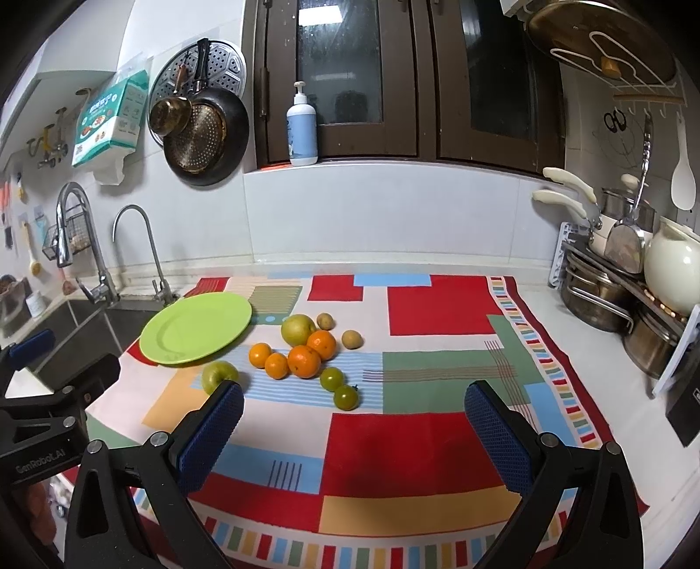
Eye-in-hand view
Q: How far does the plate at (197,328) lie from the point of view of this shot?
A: 42.3 centimeters
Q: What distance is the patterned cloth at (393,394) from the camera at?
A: 30.5 centimeters
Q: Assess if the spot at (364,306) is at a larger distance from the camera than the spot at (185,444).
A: Yes
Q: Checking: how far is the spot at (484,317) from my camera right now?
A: 43.9 centimeters
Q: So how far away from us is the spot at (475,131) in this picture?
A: 47.4 centimeters
